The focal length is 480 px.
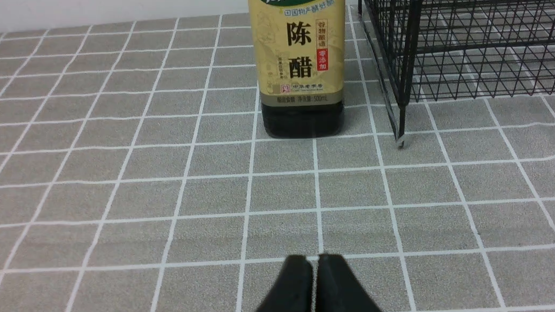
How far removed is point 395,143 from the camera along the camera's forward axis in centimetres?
37.3

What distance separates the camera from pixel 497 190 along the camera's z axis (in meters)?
0.327

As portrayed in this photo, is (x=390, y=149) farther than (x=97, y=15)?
No

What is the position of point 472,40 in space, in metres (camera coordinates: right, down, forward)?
(0.195, -0.116, 0.477)

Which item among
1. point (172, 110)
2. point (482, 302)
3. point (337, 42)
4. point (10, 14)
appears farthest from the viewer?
point (10, 14)

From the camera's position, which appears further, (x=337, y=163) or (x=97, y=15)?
(x=97, y=15)

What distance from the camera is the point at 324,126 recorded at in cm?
38.2

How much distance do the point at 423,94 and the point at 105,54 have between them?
32.4 centimetres

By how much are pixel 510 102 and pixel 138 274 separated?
323mm

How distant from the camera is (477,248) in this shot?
0.954 ft

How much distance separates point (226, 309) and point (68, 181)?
17.0 centimetres

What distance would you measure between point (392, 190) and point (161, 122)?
20.3 centimetres

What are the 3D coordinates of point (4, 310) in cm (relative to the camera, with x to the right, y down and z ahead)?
(-15.5, 8.8, 28.2)

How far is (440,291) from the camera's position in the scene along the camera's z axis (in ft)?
0.885

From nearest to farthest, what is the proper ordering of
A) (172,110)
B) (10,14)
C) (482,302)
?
1. (482,302)
2. (172,110)
3. (10,14)

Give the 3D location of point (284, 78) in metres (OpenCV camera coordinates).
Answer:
(0.005, -0.056, 0.354)

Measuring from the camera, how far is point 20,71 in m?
0.499

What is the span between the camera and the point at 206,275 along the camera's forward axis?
0.290 metres

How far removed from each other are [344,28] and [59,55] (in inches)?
12.81

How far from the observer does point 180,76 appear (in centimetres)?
47.3

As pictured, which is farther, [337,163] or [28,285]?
[337,163]

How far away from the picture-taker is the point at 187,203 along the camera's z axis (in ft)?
1.112

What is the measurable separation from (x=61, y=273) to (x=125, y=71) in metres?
0.241
